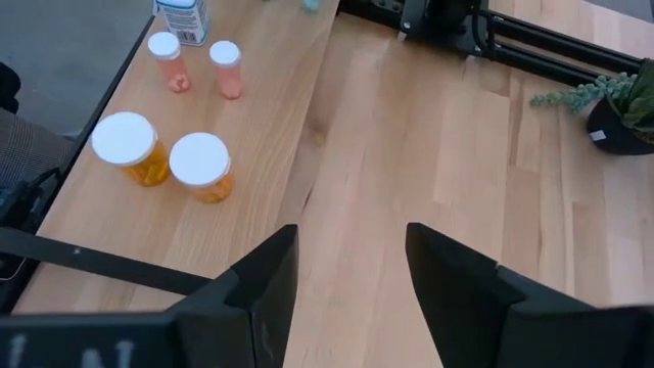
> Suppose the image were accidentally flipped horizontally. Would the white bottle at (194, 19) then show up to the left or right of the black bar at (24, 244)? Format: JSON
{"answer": "left"}
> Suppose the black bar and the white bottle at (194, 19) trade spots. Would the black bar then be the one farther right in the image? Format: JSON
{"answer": "yes"}
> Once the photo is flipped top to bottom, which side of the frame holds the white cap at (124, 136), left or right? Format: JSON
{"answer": "left"}
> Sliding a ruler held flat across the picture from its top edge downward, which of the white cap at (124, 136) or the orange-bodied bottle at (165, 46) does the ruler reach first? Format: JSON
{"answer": "the orange-bodied bottle"}
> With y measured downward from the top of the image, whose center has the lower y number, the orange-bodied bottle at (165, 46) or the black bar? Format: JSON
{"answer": "the orange-bodied bottle"}
